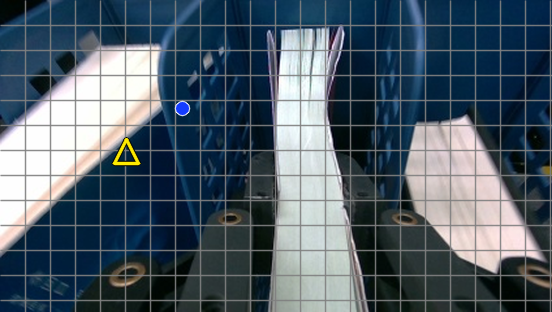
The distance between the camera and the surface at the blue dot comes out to 11.1 cm.
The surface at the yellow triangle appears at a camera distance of 11.2 cm.
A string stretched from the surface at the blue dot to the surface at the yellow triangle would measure 2.9 cm.
